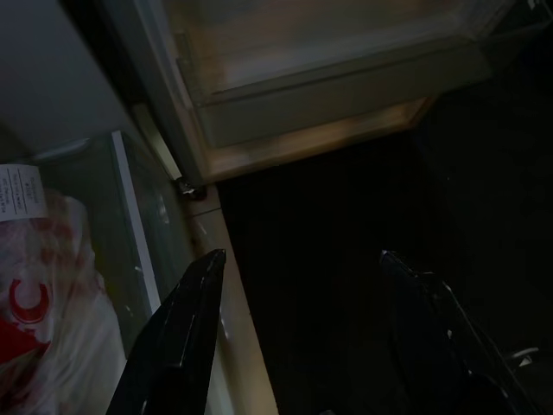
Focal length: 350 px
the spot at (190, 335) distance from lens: 7.3cm.
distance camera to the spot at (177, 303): 8.1cm.
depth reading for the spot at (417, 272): 9.1cm.
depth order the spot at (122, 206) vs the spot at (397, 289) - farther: The spot at (122, 206).
